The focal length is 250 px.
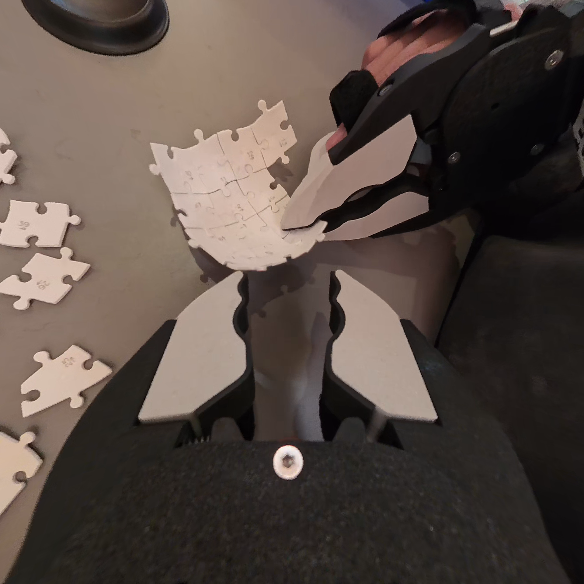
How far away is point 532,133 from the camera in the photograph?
4.70 inches

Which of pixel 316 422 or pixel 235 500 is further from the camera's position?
pixel 316 422

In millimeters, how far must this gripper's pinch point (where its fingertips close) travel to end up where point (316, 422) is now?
102

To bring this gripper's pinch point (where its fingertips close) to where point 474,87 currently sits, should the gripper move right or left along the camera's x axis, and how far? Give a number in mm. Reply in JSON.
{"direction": "right", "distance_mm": 79}

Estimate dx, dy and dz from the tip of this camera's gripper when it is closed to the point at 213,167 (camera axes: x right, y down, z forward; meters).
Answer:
(-0.052, -0.075, 0.023)

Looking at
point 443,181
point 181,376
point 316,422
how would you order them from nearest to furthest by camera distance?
1. point 181,376
2. point 443,181
3. point 316,422

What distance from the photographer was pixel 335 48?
0.24 meters

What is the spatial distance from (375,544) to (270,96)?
0.27 metres

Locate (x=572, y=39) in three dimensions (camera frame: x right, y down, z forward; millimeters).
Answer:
(108, -97, 94)

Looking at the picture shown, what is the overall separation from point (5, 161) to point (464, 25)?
25.2 centimetres

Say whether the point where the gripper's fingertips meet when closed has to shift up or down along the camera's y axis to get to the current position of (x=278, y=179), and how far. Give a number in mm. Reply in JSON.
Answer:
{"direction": "up", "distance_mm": 78}

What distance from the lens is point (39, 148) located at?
0.15 m

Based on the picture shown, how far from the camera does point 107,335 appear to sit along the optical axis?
14.2cm

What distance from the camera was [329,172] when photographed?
133mm

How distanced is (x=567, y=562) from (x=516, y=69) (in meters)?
0.22

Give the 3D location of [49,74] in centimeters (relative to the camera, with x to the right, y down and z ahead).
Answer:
(-15.8, -14.2, 16.0)

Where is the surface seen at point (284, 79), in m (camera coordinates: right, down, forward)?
(-0.007, -0.184, 0.212)

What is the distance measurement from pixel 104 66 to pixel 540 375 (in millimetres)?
341

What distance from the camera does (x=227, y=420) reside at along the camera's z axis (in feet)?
0.19

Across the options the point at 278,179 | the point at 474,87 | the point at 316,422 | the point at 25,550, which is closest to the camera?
the point at 25,550

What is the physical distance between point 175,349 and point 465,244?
0.27 m

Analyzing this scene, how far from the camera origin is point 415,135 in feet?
0.39

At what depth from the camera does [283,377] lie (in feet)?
0.54

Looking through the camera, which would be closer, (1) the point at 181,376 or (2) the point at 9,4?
(1) the point at 181,376

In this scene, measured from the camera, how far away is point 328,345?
0.581 feet

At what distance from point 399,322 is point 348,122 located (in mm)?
108

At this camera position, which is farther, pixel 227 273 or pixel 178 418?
pixel 227 273
